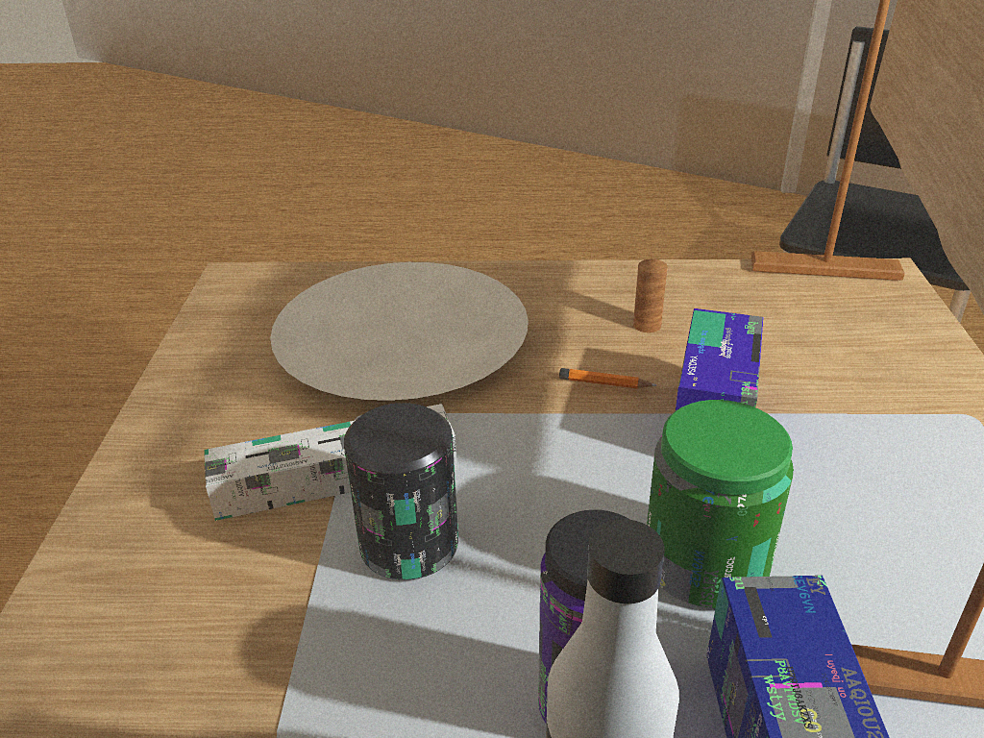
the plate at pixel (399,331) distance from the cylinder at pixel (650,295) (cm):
25
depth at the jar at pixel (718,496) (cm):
56
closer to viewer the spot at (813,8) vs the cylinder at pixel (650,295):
cylinder at pixel (650,295)
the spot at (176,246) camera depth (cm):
313
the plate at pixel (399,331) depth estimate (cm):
91
